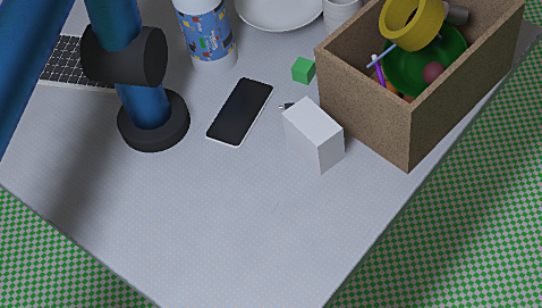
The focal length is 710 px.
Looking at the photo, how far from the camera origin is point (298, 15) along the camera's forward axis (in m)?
1.43

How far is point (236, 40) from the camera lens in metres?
1.41

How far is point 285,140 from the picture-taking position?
1.26m

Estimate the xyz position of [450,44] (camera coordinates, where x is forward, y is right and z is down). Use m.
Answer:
(1.234, 0.315, -0.191)

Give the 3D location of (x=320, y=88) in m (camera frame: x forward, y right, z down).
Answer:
(1.219, 0.085, -0.112)

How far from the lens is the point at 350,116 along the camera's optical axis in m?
1.20

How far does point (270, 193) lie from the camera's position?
1203mm

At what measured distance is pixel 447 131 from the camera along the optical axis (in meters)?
1.22

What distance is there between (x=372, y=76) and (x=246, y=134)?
0.848 ft

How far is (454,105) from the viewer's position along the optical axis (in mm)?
1168

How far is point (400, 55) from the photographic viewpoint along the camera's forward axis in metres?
1.26

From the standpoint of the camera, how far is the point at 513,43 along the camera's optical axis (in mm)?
1217

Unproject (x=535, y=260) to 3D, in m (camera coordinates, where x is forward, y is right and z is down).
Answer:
(1.789, 0.687, 0.276)

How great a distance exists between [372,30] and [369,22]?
2.7 centimetres

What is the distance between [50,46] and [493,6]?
28.39 inches
